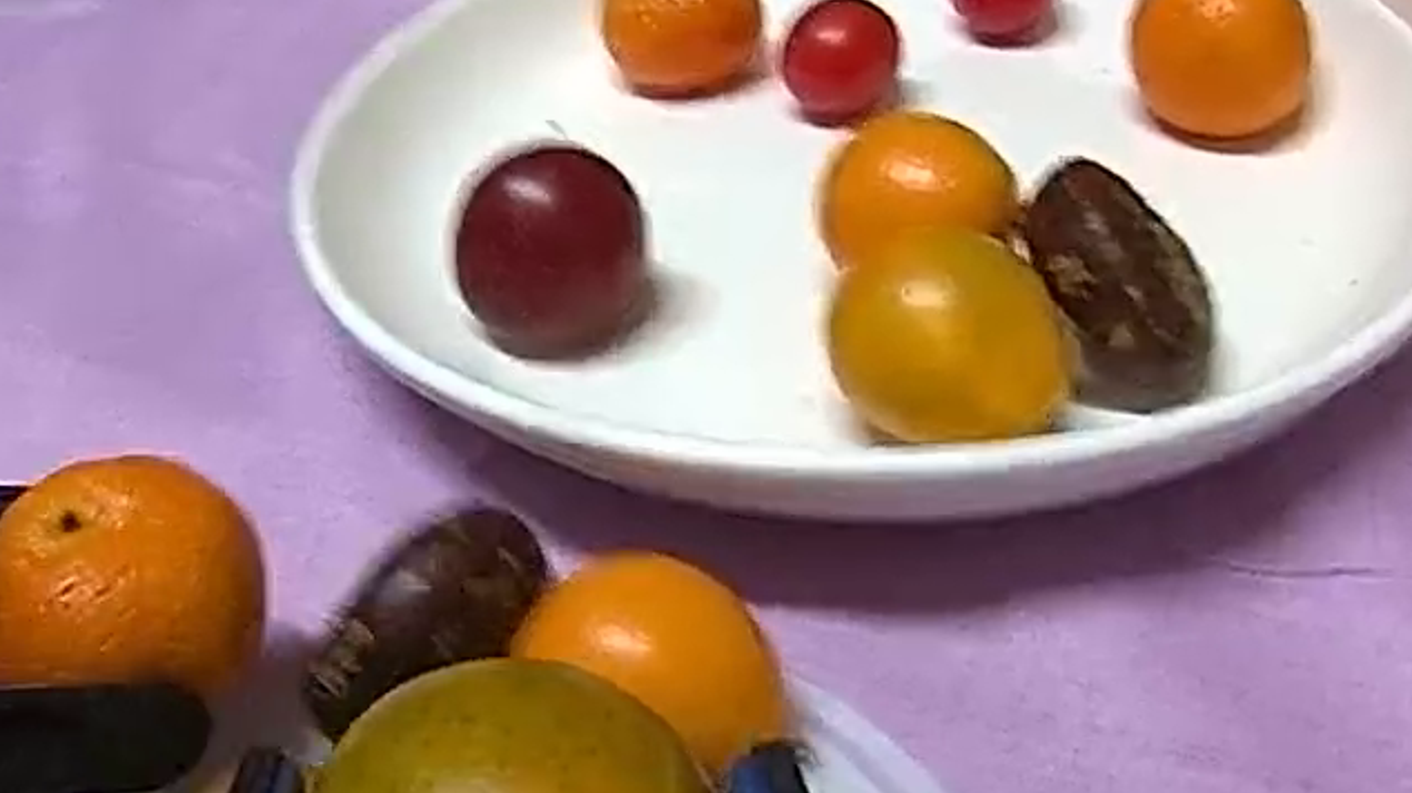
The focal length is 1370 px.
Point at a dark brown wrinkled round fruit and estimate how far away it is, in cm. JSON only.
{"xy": [464, 575], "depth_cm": 18.8}
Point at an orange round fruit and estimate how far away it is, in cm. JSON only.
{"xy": [1219, 32], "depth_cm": 26.3}
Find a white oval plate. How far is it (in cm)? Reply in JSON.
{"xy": [1330, 243], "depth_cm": 24.2}
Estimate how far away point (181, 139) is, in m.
0.392
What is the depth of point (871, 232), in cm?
23.9
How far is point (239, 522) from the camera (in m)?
0.204
